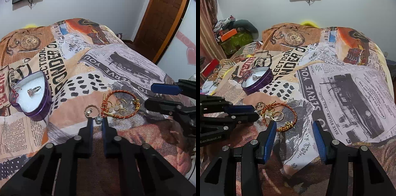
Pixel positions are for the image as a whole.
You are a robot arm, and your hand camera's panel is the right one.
[request] Is the gap between the camera and the newspaper-print cloth at (x=344, y=89) smaller than 3.5 inches? Format: JSON
[reply] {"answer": false}
[request] How far apart, point to point, are the surface at (x=265, y=134) and the newspaper-print cloth at (x=344, y=89)? [inches] Format: JSON
[reply] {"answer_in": 7.6}
[request] Tell which is farther away: the surface at (x=250, y=65) or the surface at (x=265, y=134). Format: JSON
[reply] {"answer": "surface at (x=250, y=65)"}
